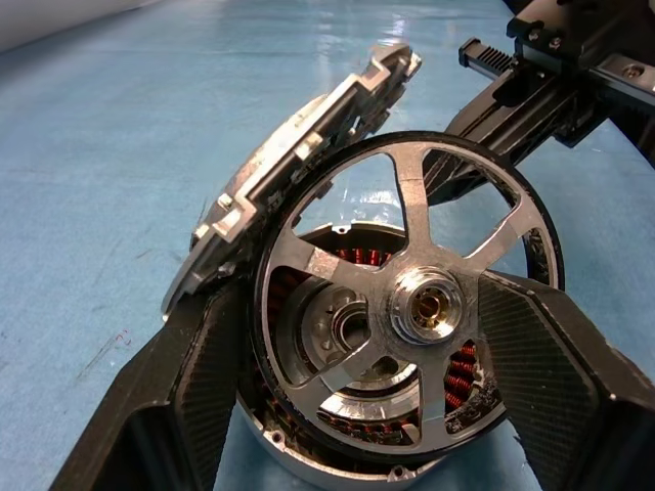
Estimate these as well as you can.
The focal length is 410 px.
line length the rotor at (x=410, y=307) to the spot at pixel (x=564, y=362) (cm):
3.4
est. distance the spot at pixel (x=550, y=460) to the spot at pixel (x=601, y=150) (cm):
27.0
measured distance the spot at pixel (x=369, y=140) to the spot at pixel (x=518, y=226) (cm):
4.3
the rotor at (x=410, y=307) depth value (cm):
9.4
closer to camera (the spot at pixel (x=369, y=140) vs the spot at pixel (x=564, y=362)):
spot at pixel (x=564, y=362)
